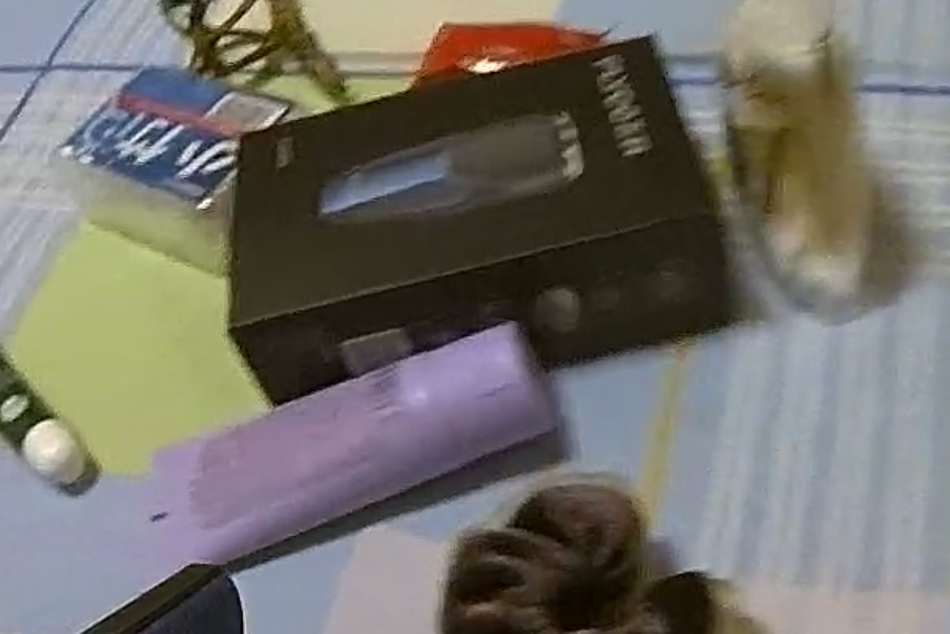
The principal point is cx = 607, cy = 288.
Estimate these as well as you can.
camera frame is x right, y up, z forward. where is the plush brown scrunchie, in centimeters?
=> (-1.4, -6.5, 22.6)
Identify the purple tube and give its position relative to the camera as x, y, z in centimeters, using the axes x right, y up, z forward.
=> (-7.2, -3.8, 27.8)
